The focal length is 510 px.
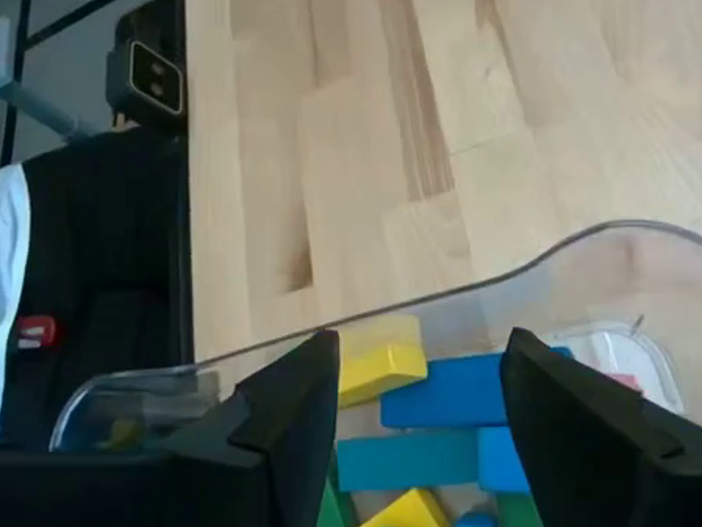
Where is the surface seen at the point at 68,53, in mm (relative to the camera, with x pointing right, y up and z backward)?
(-1162, 863, -2122)

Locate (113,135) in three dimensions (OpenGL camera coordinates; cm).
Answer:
(-33.9, 18.3, -73.6)

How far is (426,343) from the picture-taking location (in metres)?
0.261

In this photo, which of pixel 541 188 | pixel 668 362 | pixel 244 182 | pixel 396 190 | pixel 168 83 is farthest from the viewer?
pixel 168 83

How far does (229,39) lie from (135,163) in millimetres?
362

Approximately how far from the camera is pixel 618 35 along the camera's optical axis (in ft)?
0.842

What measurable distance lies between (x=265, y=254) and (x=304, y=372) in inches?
9.83

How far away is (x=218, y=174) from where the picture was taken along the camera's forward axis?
0.361m

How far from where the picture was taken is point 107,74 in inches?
13.97

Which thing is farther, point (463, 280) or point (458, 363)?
point (463, 280)

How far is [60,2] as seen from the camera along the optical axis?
7.401 feet

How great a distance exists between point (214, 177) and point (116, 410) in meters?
0.177

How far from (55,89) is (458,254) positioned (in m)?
2.323

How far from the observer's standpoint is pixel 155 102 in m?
0.360

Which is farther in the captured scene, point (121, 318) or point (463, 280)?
point (121, 318)

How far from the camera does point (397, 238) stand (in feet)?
0.940

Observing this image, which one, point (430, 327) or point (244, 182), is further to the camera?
point (244, 182)

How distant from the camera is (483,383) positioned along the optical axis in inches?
8.69

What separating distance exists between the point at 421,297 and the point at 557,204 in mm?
85

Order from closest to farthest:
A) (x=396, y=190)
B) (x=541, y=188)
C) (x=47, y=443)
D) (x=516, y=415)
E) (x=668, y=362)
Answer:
1. (x=516, y=415)
2. (x=668, y=362)
3. (x=541, y=188)
4. (x=396, y=190)
5. (x=47, y=443)

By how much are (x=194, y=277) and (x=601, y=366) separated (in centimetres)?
25.5

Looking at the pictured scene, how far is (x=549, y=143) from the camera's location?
26.0 cm

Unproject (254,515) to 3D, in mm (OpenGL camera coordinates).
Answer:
(-10, -27, -54)
